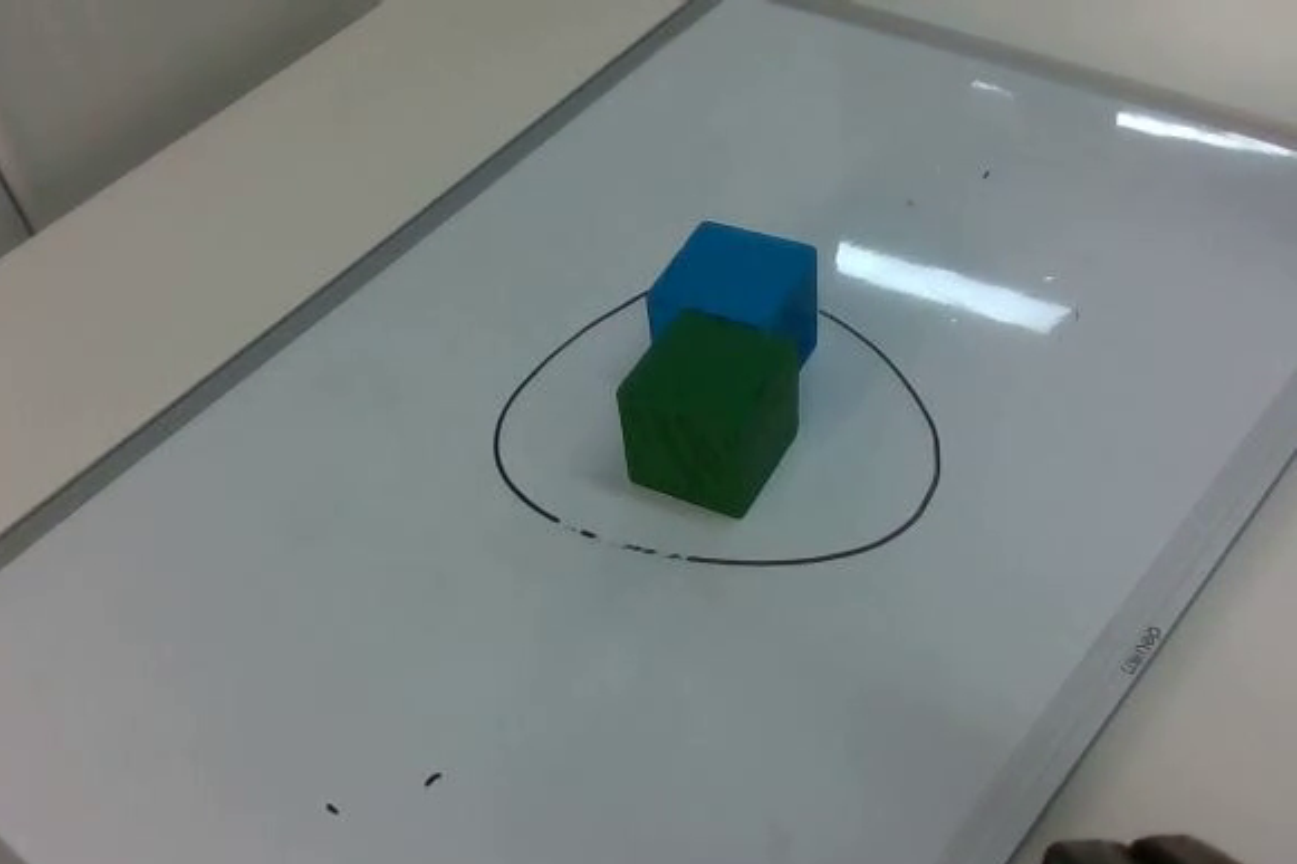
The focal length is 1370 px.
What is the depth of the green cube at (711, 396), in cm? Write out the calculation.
Real size ≈ 6.6 cm
Edges: (676, 495), (737, 325)
Size in pixels = √((737 - 676)² + (495 - 325)²) = 181 px
Distance from the camera = focal length · real size / size in pixels = 1370 · 6.6 / 181 = 50.0 cm
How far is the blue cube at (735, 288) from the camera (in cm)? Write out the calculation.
Real size ≈ 6.5 cm
Edges: (659, 277), (818, 301)
Size in pixels = √((818 - 659)² + (301 - 277)²) = 161 px
Distance from the camera = focal length · real size / size in pixels = 1370 · 6.5 / 161 = 55.3 cm
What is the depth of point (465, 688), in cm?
47.6
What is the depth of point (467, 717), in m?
0.469
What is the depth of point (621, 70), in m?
0.727
